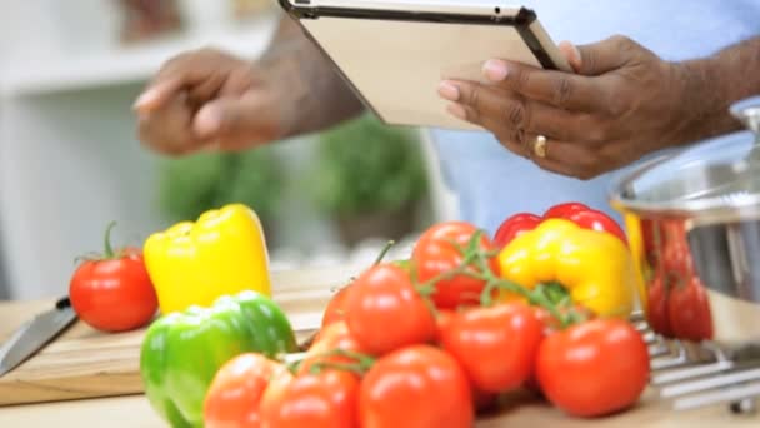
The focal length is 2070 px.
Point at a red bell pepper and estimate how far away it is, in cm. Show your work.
Position in the image: (561, 213)
Opposite edges: (499, 227), (616, 222)
Size in pixels = √((616 − 499)² + (227 − 222)²) = 117 px
Real size ≈ 8.1 cm
Distance = focal length × real size ÷ size in pixels = 2070 × 8.1 ÷ 117 = 143.3 cm
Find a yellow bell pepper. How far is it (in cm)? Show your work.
Position in the image: (573, 265)
Opposite edges: (505, 247), (635, 284)
Size in pixels = √((635 − 505)² + (284 − 247)²) = 135 px
Real size ≈ 8.6 cm
Distance = focal length × real size ÷ size in pixels = 2070 × 8.6 ÷ 135 = 131.9 cm
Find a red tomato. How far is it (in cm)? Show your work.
Position in the image: (594, 367)
Opposite edges: (538, 378), (648, 357)
Size in pixels = √((648 − 538)² + (378 − 357)²) = 112 px
Real size ≈ 6.6 cm
Distance = focal length × real size ÷ size in pixels = 2070 × 6.6 ÷ 112 = 122.0 cm
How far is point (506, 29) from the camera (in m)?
1.396
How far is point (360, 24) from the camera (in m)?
1.465
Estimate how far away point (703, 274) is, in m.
1.229
